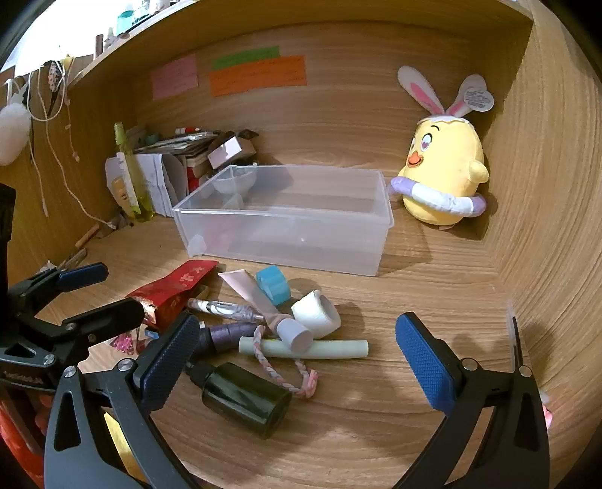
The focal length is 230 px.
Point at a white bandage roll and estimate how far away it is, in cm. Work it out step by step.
Pixel: (314, 311)
Endpoints: (303, 297), (330, 333)
Size in pixels = √((330 - 303)² + (333 - 297)²) = 45 px
Physical size ≈ 3.8 cm
Distance from the camera = focal length · physical size / size in pixels = 230 · 3.8 / 45 = 19.4 cm
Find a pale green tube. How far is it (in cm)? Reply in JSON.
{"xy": [354, 348], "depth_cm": 17.6}
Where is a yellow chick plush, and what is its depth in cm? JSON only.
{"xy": [444, 170], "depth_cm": 25.4}
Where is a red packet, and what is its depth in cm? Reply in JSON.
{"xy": [164, 298], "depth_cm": 19.1}
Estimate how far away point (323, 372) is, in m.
0.173
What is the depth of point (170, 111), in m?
0.433
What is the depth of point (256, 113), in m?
0.412
